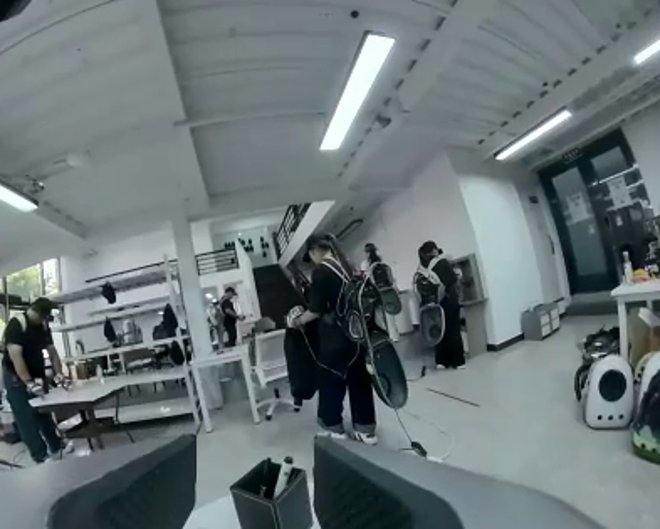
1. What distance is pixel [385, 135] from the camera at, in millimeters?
It's 2853 millimeters away.
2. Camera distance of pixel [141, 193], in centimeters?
Estimated at 256.9 centimeters.
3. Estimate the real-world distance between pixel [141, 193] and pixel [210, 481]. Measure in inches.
It comes to 125.6 inches.
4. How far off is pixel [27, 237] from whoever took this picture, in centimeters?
Looks like 189.3 centimeters.
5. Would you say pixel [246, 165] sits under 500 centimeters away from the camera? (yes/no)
yes
